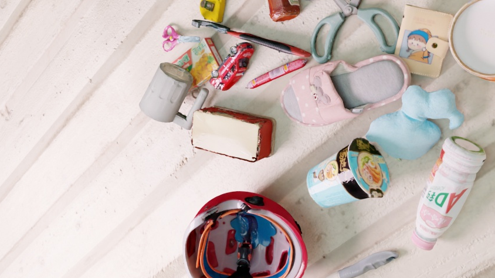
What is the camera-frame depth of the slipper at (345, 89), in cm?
97.7
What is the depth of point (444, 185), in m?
0.860
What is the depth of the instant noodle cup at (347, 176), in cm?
96.7
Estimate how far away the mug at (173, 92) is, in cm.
114.3
